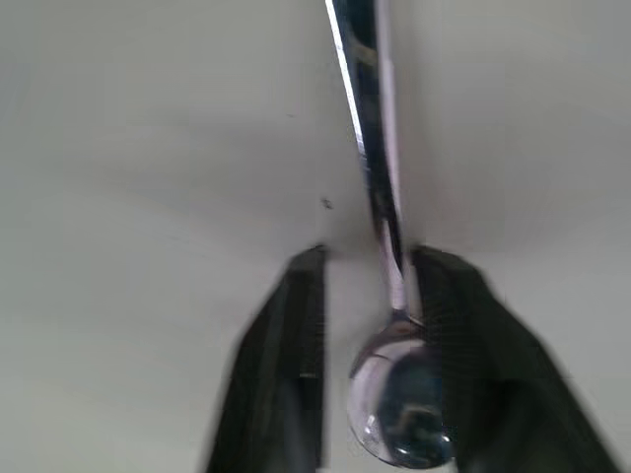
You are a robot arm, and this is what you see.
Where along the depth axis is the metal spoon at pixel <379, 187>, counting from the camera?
8.3 centimetres

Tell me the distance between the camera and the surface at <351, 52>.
7.1 centimetres

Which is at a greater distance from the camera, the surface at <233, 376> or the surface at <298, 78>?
the surface at <298, 78>

